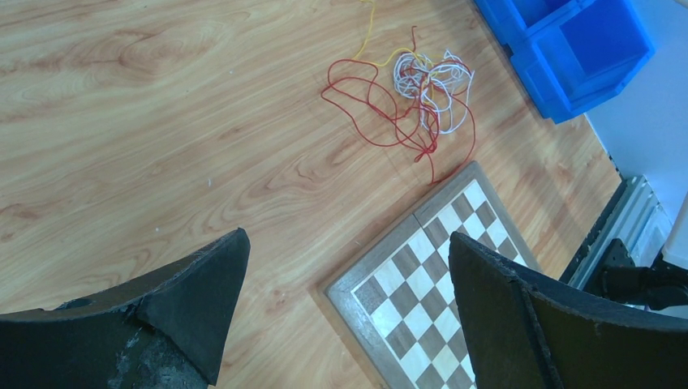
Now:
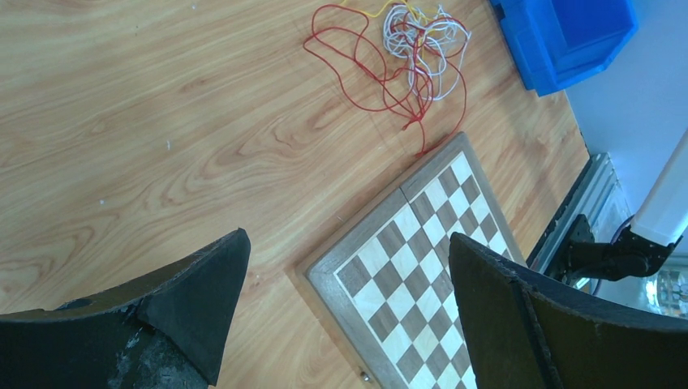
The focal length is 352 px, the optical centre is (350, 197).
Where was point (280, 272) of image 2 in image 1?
[303, 291]
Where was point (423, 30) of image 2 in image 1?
[427, 73]
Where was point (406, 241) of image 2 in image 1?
[420, 264]
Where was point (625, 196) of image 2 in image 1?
[669, 219]
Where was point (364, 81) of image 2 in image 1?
[378, 121]
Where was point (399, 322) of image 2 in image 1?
[417, 341]
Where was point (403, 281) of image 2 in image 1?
[419, 301]
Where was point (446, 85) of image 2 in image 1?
[457, 119]
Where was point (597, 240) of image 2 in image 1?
[638, 265]
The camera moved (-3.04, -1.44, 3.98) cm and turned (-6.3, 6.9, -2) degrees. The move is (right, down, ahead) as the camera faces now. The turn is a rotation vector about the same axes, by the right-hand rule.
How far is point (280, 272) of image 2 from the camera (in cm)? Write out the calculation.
Match in image 1: (303, 291)
Lens distortion: small
With the camera's turn undone = (303, 291) rotated by (6.3, -6.9, 2) degrees = (258, 250)
Shift in x = 258 - 280 = -22 px
Pixels from centre = 258 - 350 = -92 px
Depth = (focal length · move right - pixels from centre · move ahead) / shift = (352 · (-3.04) - (-92) · 3.98) / (-22) = (-1070.08 - (-366.16)) / (-22) = -703.92 / (-22) = 32.0 cm
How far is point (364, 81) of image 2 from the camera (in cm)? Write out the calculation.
Match in image 1: (378, 121)
Lens distortion: small
With the camera's turn undone = (378, 121) rotated by (6.3, -6.9, 2) degrees = (339, 80)
Shift in x = 339 - 364 = -25 px
Pixels from centre = 339 - 350 = -11 px
Depth = (focal length · move right - pixels from centre · move ahead) / shift = (352 · (-3.04) - (-11) · 3.98) / (-25) = (-1070.08 - (-43.78)) / (-25) = -1026.3 / (-25) = 41.1 cm
